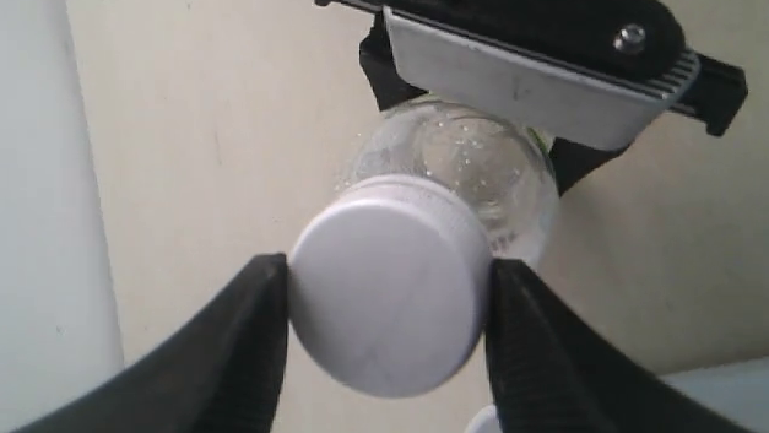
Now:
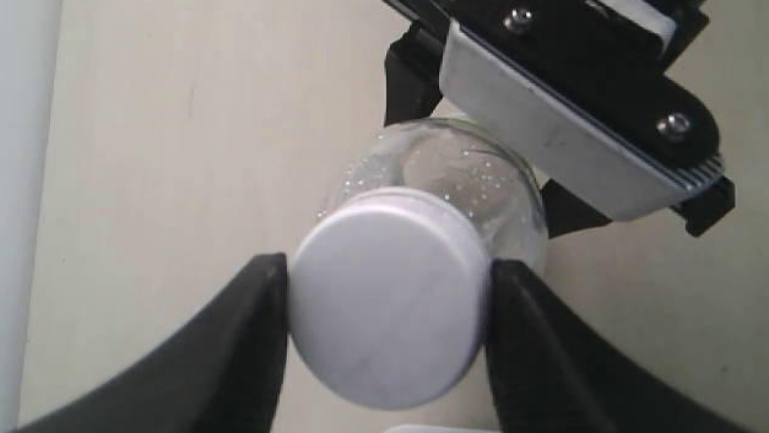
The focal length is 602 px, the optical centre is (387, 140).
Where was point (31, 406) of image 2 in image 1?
out of view
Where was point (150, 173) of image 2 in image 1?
[200, 226]
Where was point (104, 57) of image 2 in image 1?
[131, 131]
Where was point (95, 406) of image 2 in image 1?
on the gripper
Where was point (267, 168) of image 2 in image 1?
[302, 191]
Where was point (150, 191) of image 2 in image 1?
[204, 243]
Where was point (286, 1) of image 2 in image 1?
[274, 28]
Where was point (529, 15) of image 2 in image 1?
out of view
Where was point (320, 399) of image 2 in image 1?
on the gripper
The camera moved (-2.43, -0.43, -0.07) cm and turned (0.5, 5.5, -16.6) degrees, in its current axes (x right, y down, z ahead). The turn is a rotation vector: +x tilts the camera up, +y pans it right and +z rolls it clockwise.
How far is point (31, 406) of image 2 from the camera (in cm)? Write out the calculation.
Same point in image 1: out of view, so can't triangulate
Depth ≈ 43.9 cm
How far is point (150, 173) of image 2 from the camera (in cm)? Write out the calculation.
Same point in image 1: (200, 226)
Lens distortion: small
With the camera's turn undone = (200, 226) rotated by (-0.5, -5.5, 16.6) degrees = (117, 167)
Disparity in x = 117 - 150 = -33 px
Pixels from centre = 117 - 387 = -270 px
Depth = (focal length × move right - pixels from centre × move ahead) / disparity = (602 × (-2.43) - (-270) × (-0.07)) / (-33) = (-1462.86 - 18.9) / (-33) = -1481.76 / (-33) = 44.9 cm
